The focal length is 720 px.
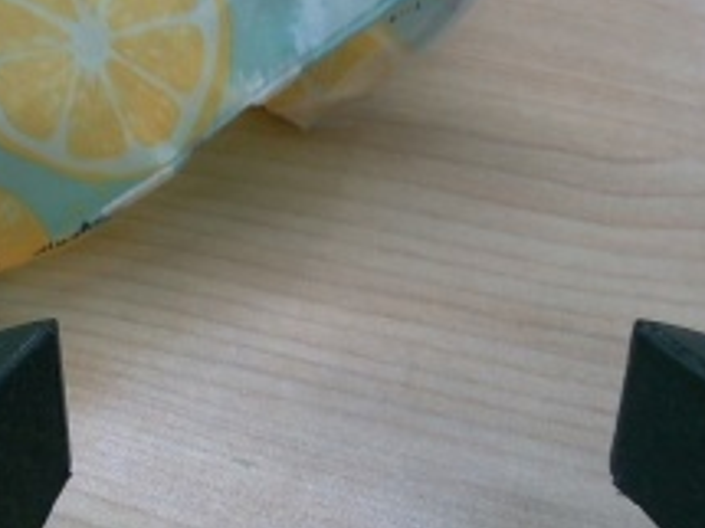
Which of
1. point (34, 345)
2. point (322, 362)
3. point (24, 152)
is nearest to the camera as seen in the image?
point (34, 345)

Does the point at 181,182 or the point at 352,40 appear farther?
the point at 181,182

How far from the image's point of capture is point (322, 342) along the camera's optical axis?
0.152 meters

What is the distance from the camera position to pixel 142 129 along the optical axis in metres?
0.133

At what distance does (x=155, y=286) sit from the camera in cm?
16.0

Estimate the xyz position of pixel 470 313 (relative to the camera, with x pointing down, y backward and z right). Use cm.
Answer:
(1.1, -15.5, 2.5)

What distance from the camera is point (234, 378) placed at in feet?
0.485

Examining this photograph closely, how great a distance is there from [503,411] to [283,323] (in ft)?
0.161

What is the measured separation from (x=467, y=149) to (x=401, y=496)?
8.6 cm

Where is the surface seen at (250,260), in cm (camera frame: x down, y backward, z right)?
(-0.1, -16.3, -2.4)

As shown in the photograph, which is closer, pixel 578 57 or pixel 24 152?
pixel 24 152

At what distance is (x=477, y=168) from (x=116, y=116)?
8.6cm

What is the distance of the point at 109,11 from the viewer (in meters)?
0.129

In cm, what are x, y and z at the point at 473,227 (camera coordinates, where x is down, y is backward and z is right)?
(-0.8, -16.7, 2.7)

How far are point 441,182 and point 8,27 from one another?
9.9cm

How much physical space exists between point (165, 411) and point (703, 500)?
9.9 centimetres

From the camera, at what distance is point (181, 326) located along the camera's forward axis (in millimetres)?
155

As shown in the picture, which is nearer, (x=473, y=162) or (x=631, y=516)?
(x=631, y=516)

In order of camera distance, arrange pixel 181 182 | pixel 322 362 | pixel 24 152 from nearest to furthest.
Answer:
1. pixel 24 152
2. pixel 322 362
3. pixel 181 182

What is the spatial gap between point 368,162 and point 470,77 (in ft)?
0.124

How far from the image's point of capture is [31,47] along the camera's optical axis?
0.124 m

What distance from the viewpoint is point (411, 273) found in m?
0.161

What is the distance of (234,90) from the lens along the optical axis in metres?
0.137
